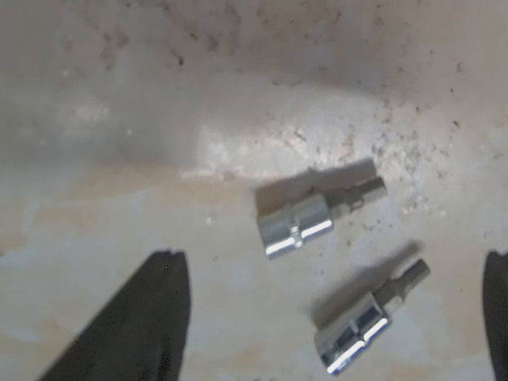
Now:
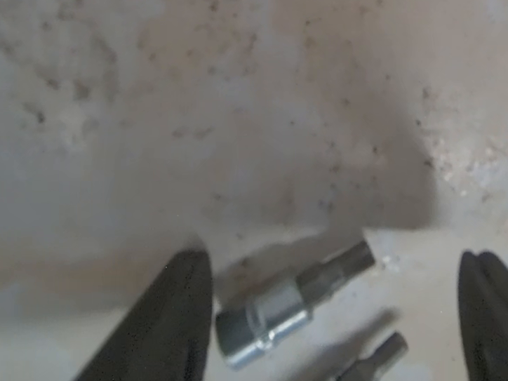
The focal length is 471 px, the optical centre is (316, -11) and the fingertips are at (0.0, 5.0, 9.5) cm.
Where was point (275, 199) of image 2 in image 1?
[340, 141]
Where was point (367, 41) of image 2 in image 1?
[419, 24]
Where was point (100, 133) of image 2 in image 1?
[221, 76]
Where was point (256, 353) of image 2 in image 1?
[289, 247]
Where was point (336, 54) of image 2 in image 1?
[396, 31]
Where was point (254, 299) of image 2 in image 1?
[293, 205]
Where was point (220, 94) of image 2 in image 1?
[310, 54]
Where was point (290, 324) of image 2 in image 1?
[318, 229]
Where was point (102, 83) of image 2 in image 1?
[228, 39]
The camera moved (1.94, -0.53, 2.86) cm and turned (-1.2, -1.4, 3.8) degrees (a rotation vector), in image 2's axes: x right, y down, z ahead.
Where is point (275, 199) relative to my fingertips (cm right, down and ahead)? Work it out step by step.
Match in image 1: (340, 141)
Lens distortion: small
Without the rotation = (340, 141) rotated by (1.2, 1.4, -3.8) degrees = (361, 128)
Disparity in x = 361 − 275 = 86 px
Pixels from centre = 361 − 316 = 45 px
Depth = (focal length × move right − pixels from centre × move ahead) / disparity = (471 × 1.94 − 45 × 2.86) / 86 = (913.74 − 128.7) / 86 = 785.04 / 86 = 9.1 cm
Right of the camera ≈ -0.8 cm
Down from the camera ≈ 3.8 cm
Offset = (right, down, depth) − fingertips = (-0.8, 3.8, 9.1) − (0.0, 5.0, 9.5) = (-0.8, -1.2, -0.4) cm
Between the fingers? maybe
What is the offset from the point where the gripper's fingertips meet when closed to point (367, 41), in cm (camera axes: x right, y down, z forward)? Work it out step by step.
Match in image 1: (419, 24)
Lens distortion: small
Without the rotation = (419, 24) rotated by (1.2, 1.4, -3.8) degrees = (433, 7)
Disparity in x = 433 − 367 = 66 px
Pixels from centre = 433 − 316 = 117 px
Depth = (focal length × move right − pixels from centre × move ahead) / disparity = (471 × 1.94 − 117 × 2.86) / 66 = (913.74 − 334.62) / 66 = 579.12 / 66 = 8.8 cm
Right of the camera = (x − centre x) × depth / focal length = (367 − 316) × 8.8 / 471 = 1.0 cm
Down from the camera = (y − centre y) × depth / focal length = (41 − (-11)) × 8.8 / 471 = 1.0 cm
Offset = (right, down, depth) − fingertips = (1.0, 1.0, 8.8) − (0.0, 5.0, 9.5) = (1.0, -4.0, -0.7) cm
Between the fingers? no
